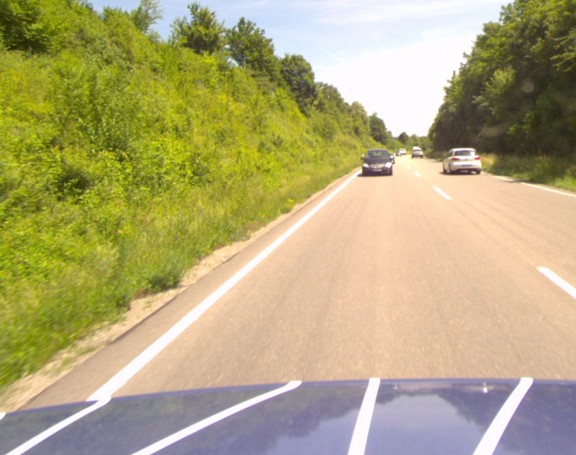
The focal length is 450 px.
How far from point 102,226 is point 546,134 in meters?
28.6

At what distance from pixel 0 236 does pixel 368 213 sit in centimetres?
733

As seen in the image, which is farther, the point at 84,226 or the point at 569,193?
the point at 569,193

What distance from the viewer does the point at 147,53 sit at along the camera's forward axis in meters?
33.2

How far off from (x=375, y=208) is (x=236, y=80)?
39.1 meters

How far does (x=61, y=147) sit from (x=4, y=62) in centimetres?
1007

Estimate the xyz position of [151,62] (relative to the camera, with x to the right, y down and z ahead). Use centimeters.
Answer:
(-956, -1203, 3374)

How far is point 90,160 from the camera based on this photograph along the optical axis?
12.4m

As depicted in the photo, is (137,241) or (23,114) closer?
(137,241)

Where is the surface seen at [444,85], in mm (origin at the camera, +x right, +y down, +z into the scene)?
(27301, -24184, 71636)

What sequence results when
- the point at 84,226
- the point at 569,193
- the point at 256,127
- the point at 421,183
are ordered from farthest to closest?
the point at 256,127 > the point at 421,183 > the point at 569,193 > the point at 84,226

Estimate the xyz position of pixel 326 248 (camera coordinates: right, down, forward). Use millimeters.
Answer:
(735, 343, 7787)

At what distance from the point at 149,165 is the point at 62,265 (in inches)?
263

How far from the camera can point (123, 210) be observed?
11.6 meters

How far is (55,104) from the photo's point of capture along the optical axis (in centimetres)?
1468

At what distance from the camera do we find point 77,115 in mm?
13957

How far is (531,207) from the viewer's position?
11.1m

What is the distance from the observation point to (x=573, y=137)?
22.8m

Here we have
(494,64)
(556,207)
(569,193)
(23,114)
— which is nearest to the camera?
(556,207)

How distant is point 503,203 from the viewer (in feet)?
39.5

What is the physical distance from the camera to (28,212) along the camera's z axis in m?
9.75

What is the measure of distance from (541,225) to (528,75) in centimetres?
3581

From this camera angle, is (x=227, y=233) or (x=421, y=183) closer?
(x=227, y=233)
